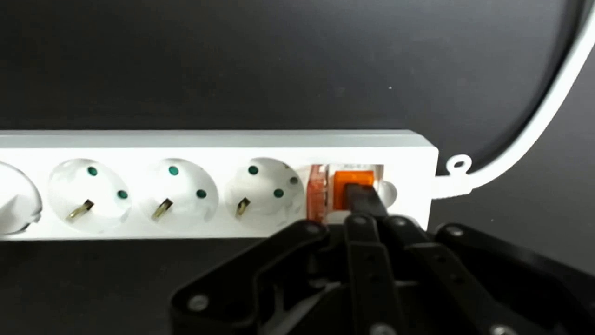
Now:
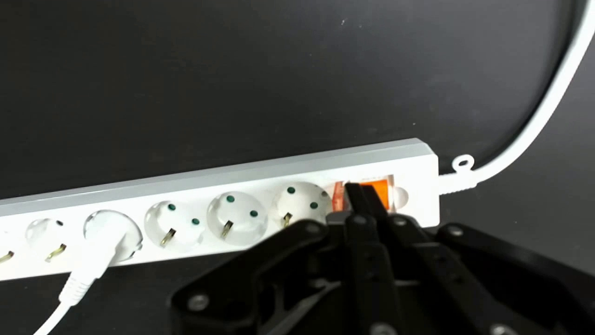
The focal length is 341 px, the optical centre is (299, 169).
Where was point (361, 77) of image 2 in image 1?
[356, 46]
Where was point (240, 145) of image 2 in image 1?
[196, 107]
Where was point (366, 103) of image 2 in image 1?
[357, 78]
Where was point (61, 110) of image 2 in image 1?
out of view
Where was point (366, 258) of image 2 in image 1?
on the gripper
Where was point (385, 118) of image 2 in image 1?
[376, 100]
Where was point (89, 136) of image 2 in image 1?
out of view
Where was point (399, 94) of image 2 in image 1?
[397, 74]
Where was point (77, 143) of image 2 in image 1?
out of view
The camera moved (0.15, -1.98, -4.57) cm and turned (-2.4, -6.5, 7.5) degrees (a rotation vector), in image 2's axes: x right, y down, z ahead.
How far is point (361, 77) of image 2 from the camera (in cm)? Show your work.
Same point in image 1: (356, 46)
Lens distortion: small
Without the rotation = (356, 46) rotated by (2.4, 6.5, -7.5) degrees = (380, 17)
Parallax in y = 17 - 77 = -60 px
Pixels from centre = 17 - 169 = -152 px
Depth = (focal length · move down - pixels from centre · move ahead) / parallax = (341 · (-1.98) - (-152) · (-4.57)) / (-60) = (-675.18 - 694.64) / (-60) = -1369.82 / (-60) = 22.8 cm
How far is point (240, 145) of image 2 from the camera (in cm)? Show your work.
Same point in image 1: (196, 107)
Lens distortion: small
Without the rotation = (196, 107) rotated by (2.4, 6.5, -7.5) degrees = (228, 105)
Parallax in y = 105 - 145 = -40 px
Pixels from centre = 105 - 169 = -64 px
Depth = (focal length · move down - pixels from centre · move ahead) / parallax = (341 · (-1.98) - (-64) · (-4.57)) / (-40) = (-675.18 - 292.48) / (-40) = -967.66 / (-40) = 24.2 cm
